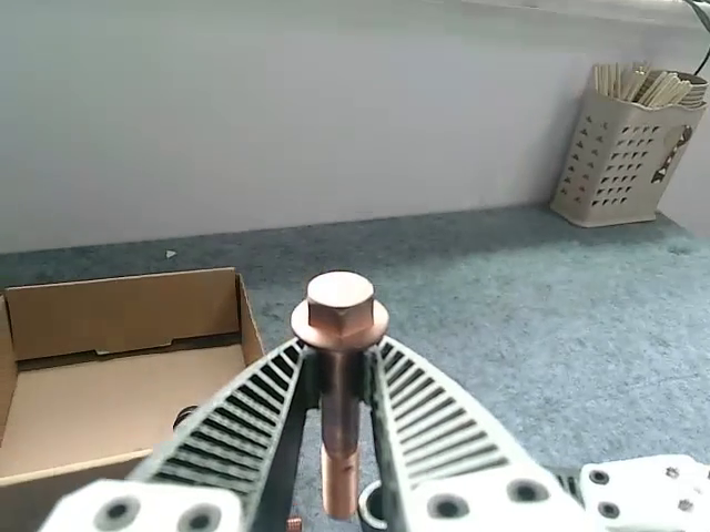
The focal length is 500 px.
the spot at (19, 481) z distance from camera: 8.7 inches
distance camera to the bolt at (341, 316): 4.2 inches
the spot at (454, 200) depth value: 24.6 inches
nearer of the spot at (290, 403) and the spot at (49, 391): the spot at (290, 403)
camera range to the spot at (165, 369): 13.9 inches
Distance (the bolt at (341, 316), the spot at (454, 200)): 21.3 inches
